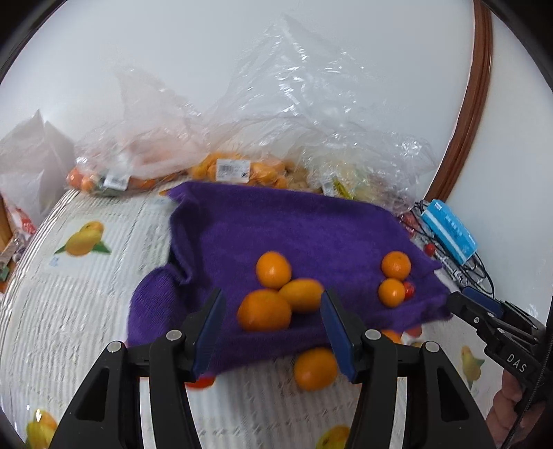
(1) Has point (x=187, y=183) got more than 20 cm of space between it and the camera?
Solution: Yes
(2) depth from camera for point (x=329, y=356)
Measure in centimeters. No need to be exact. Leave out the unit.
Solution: 14
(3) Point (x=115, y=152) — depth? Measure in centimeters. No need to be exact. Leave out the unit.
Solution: 22
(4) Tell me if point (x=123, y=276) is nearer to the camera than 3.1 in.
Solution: No
